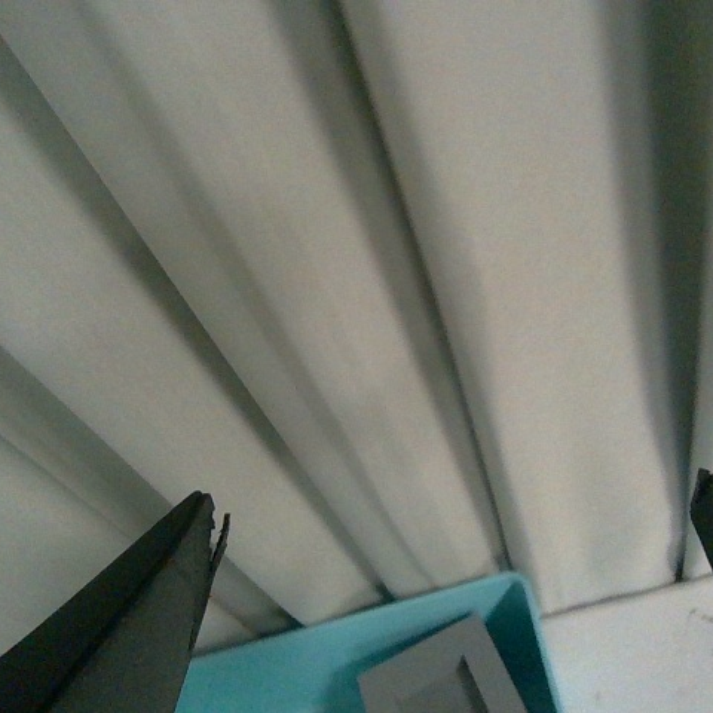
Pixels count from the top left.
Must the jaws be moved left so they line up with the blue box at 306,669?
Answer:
yes
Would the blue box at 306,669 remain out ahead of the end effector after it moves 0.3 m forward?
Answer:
no
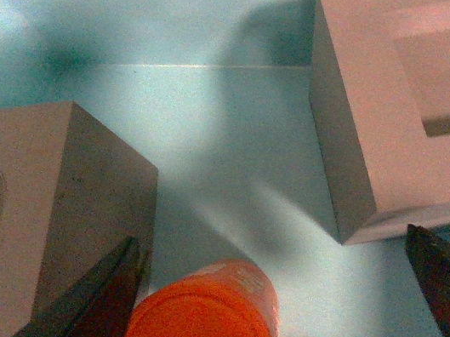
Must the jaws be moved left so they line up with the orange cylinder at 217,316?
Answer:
yes
